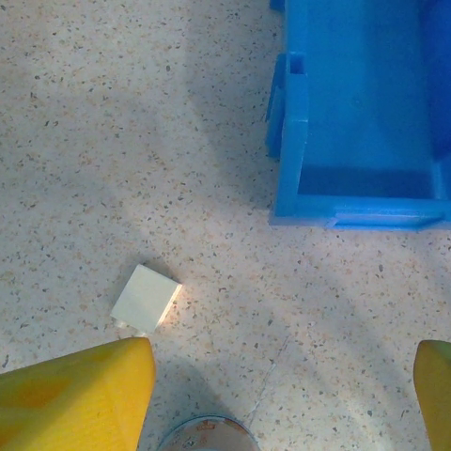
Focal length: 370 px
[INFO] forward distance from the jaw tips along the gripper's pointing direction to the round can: 7 centimetres
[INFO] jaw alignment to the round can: 5 centimetres left; 14 centimetres down
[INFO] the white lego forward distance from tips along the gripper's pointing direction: 12 centimetres
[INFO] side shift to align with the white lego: 9 centimetres left
